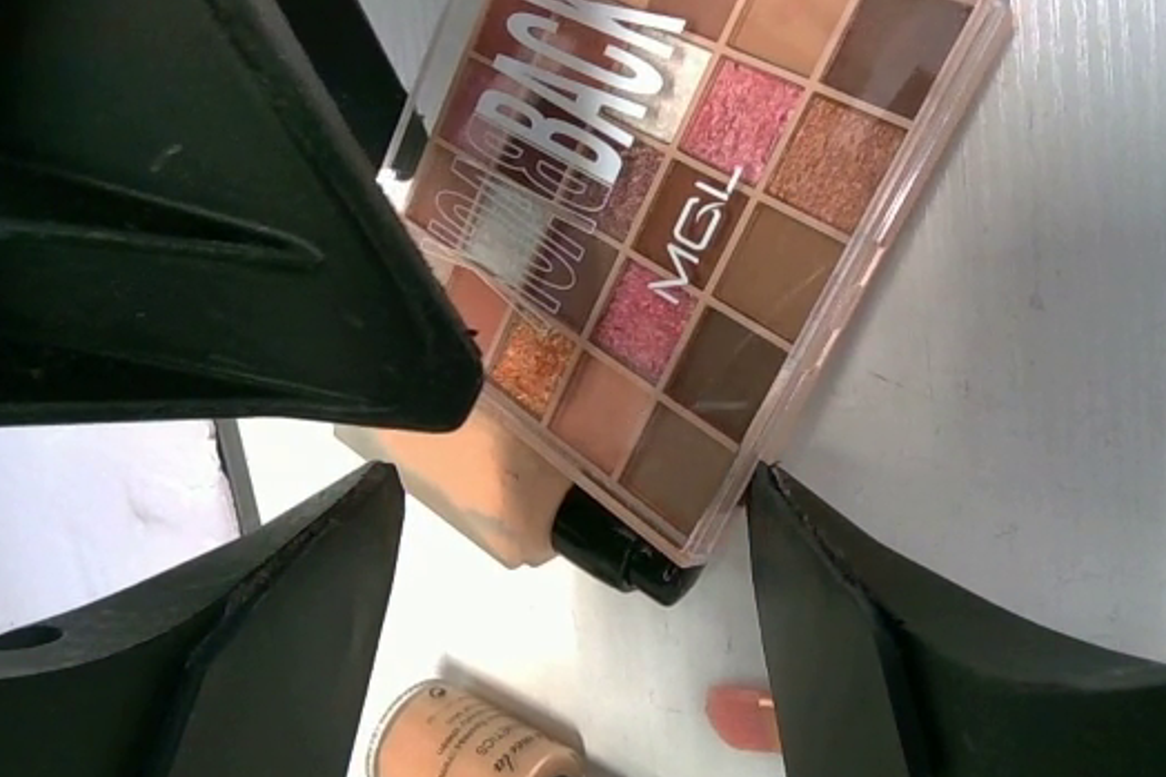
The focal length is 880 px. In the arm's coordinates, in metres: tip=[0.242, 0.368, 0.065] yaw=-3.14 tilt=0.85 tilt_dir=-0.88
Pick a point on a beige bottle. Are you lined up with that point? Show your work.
Beige bottle: at (479, 775)
Where the gripper would land if it went straight down: (611, 465)
Gap right in the image ~ -0.051 m
Gap up in the image ~ -0.103 m
Image right, in the arm's axes = (cos(yaw), sin(yaw)) = (cos(-3.14), sin(-3.14)) = (-1.000, -0.002)
Image up, in the arm's axes = (-sin(yaw), cos(yaw)) = (0.002, -1.000)
Move = gap right * image right + gap up * image up = -0.051 * (-1.000, -0.002) + (-0.103) * (0.002, -1.000) = (0.051, 0.103) m
Goal = tip + move = (0.242, 0.368) + (0.051, 0.103) = (0.293, 0.471) m
Distance to move = sqrt(0.051**2 + 0.103**2) = 0.115 m
Lined up (within 0.02 m)? 0.115 >= 0.02, so no
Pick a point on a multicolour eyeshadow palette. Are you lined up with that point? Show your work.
Multicolour eyeshadow palette: at (695, 101)
Where the gripper would land if it went straight down: (611, 465)
Gap right in the image ~ 0.006 m
Gap up in the image ~ 0.063 m
Image right, in the arm's axes = (cos(yaw), sin(yaw)) = (cos(-3.14), sin(-3.14)) = (-1.000, -0.002)
Image up, in the arm's axes = (-sin(yaw), cos(yaw)) = (0.002, -1.000)
Move = gap right * image right + gap up * image up = 0.006 * (-1.000, -0.002) + 0.063 * (0.002, -1.000) = (-0.006, -0.063) m
Goal = tip + move = (0.242, 0.368) + (-0.006, -0.063) = (0.236, 0.305) m
Distance to move = sqrt((-0.006)**2 + (-0.063)**2) = 0.063 m
Lined up (within 0.02 m)? 0.063 >= 0.02, so no
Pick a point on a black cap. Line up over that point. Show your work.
Black cap: at (593, 539)
Where the gripper would land if it went straight down: (611, 465)
Gap right in the image ~ -0.014 m
Gap up in the image ~ -0.024 m
Image right, in the arm's axes = (cos(yaw), sin(yaw)) = (cos(-3.14), sin(-3.14)) = (-1.000, -0.002)
Image up, in the arm's axes = (-sin(yaw), cos(yaw)) = (0.002, -1.000)
Move = gap right * image right + gap up * image up = -0.014 * (-1.000, -0.002) + (-0.024) * (0.002, -1.000) = (0.014, 0.024) m
Goal = tip + move = (0.242, 0.368) + (0.014, 0.024) = (0.256, 0.392) m
Distance to move = sqrt(0.014**2 + 0.024**2) = 0.028 m
Lined up before the move (within 0.02 m)? 0.028 >= 0.02, so no
